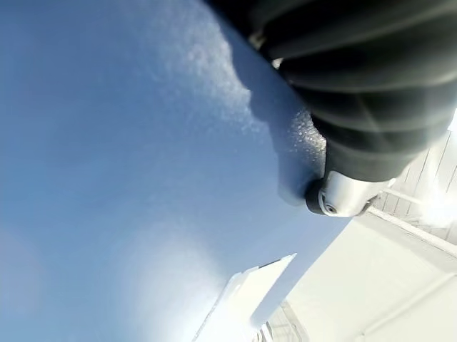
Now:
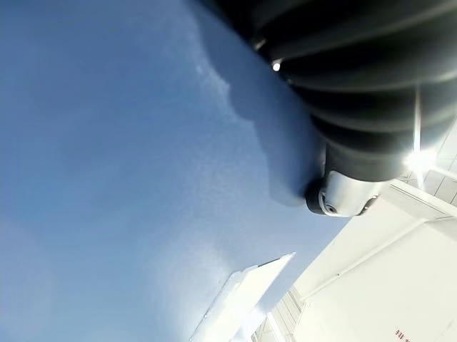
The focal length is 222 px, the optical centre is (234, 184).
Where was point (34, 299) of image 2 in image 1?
out of view
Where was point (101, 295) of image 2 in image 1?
out of view
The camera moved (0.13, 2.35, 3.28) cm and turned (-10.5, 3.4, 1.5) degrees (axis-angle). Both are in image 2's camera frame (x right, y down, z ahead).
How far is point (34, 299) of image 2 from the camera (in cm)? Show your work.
Match in image 1: out of view, so can't triangulate
Depth ~ 6.4 cm
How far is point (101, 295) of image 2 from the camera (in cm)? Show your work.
Match in image 1: out of view, so can't triangulate
Depth ~ 7.9 cm
